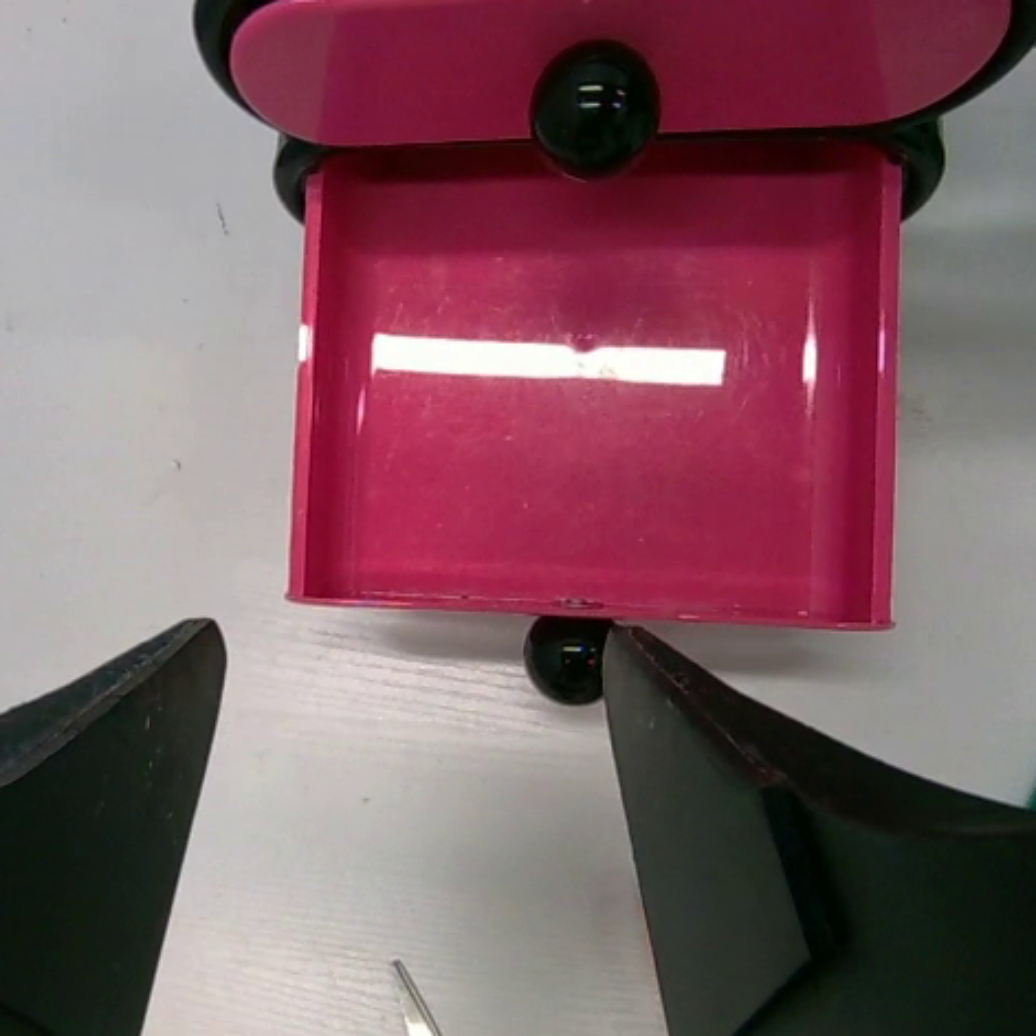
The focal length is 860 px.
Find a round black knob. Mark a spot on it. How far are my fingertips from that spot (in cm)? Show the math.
Where the fingertips would meet: at (412, 639), depth ≈ 14.9 cm
Round black knob: at (597, 97), depth ≈ 19.1 cm
Forward = object depth - fingertip depth = 19.1 - 14.9 = 4.2 cm
Right of the fingertips ≈ 4.0 cm
Down from the fingertips ≈ -11.6 cm
Distance = √(forward² + right² + down²) = √(4.2² + 4.0² + (-11.6)²) = 13.0 cm
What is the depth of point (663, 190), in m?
0.266
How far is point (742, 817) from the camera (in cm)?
8.2
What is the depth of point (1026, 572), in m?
0.305
